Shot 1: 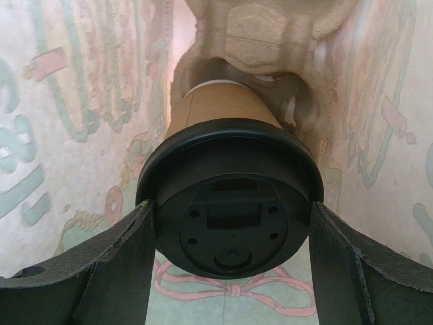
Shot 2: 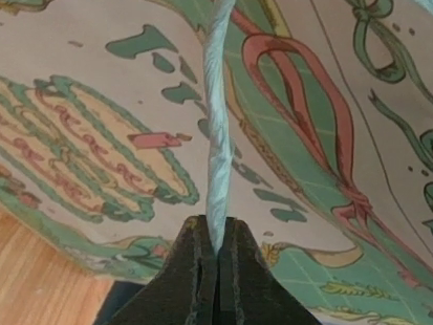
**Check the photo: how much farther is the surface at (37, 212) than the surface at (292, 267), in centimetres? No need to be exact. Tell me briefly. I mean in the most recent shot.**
Close to 8 cm.

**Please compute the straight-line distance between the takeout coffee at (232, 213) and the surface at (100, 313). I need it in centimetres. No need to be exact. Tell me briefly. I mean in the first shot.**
Straight line: 7 cm.

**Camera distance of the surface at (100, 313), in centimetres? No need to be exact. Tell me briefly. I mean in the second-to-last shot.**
Its depth is about 8 cm.

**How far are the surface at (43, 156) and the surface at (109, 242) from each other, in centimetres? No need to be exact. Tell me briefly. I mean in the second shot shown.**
roughly 6 cm

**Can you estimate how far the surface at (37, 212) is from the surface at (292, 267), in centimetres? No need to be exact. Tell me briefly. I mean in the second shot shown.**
About 14 cm.

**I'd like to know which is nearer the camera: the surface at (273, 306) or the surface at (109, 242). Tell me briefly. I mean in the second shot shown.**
The nearer one is the surface at (273, 306).

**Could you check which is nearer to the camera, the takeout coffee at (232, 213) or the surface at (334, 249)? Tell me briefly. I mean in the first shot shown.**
The surface at (334, 249), by the look of it.

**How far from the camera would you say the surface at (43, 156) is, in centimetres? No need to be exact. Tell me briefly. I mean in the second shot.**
Maybe 25 cm.

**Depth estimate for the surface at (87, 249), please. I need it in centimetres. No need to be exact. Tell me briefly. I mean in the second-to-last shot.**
Its depth is about 9 cm.

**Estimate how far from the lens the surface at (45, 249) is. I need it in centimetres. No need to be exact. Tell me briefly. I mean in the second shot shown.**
About 34 cm from the camera.

